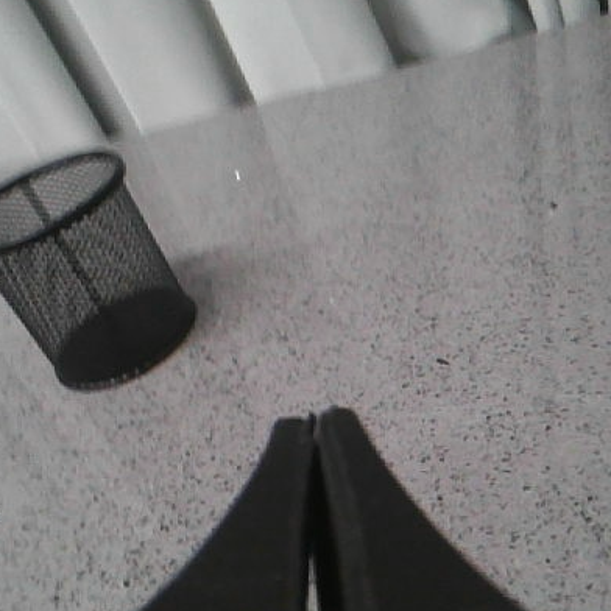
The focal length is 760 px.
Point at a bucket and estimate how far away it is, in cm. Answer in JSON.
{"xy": [75, 268], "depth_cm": 35.6}
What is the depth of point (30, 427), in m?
0.385
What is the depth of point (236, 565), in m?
0.074
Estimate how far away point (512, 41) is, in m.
0.589
